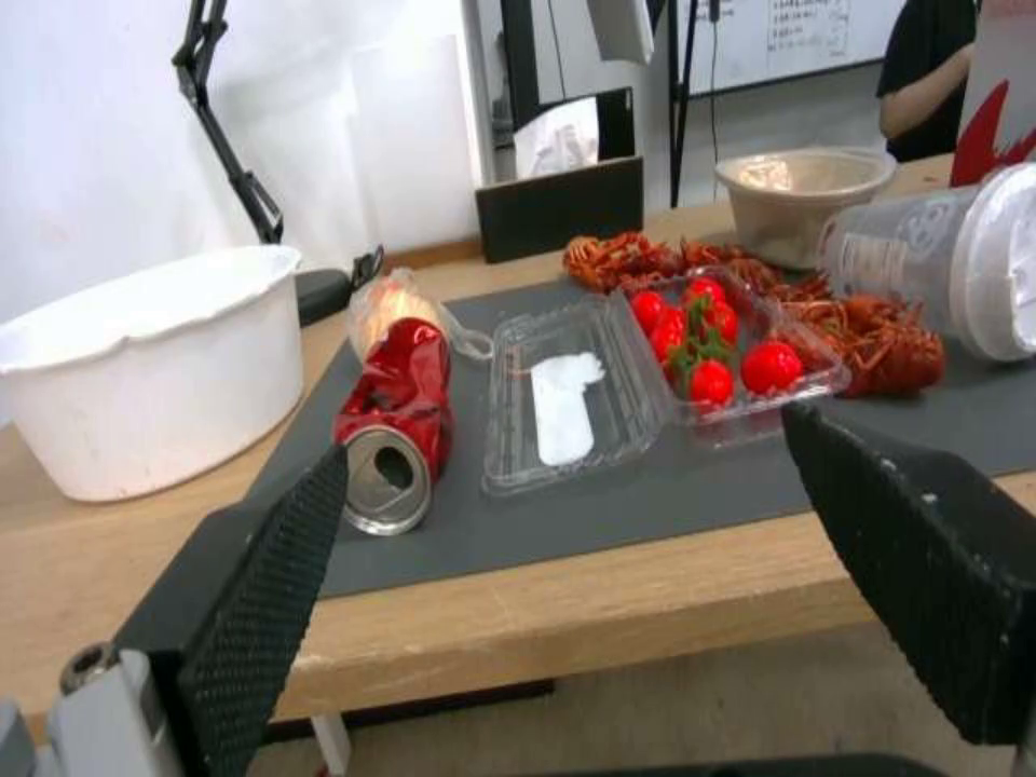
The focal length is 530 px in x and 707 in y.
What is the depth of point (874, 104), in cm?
275.4
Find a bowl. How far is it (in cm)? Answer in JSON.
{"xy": [141, 379], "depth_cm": 34.7}
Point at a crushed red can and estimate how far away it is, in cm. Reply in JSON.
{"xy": [394, 424], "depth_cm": 27.5}
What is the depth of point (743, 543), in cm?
24.3
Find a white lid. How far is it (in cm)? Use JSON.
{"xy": [994, 255], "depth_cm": 29.8}
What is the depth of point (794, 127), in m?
2.801
